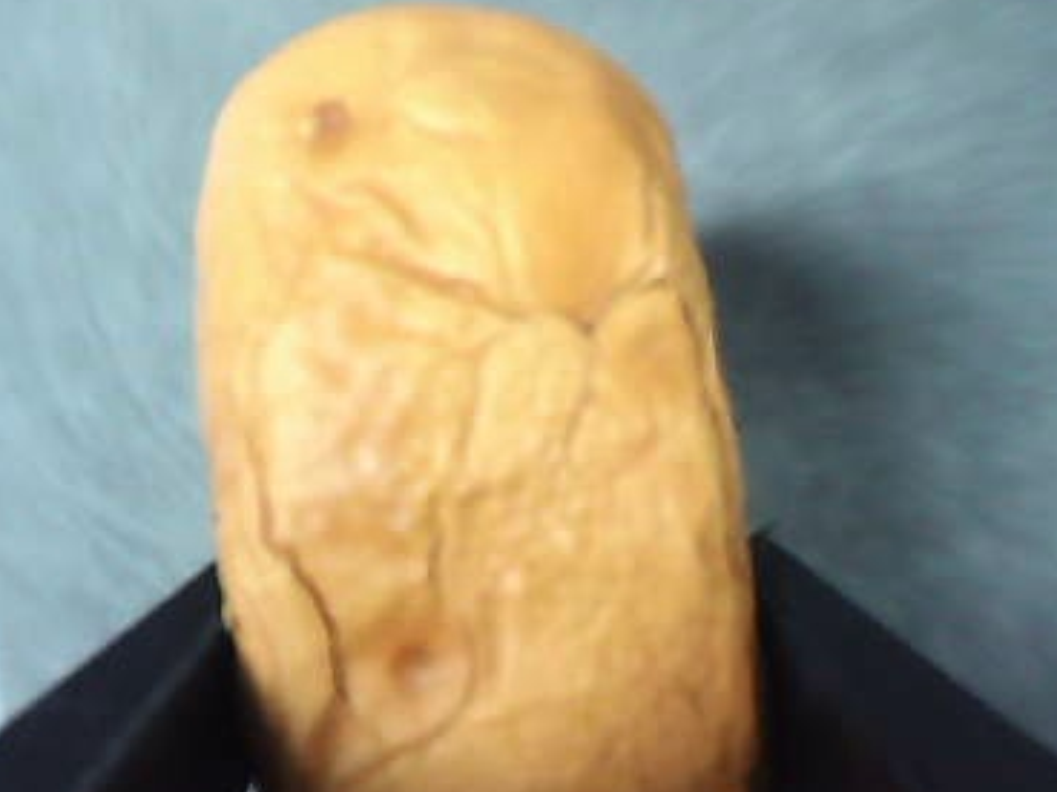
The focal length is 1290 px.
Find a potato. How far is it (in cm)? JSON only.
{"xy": [469, 437], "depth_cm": 10.0}
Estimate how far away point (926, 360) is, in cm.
18.8
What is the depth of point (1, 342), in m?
0.206
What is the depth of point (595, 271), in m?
0.105
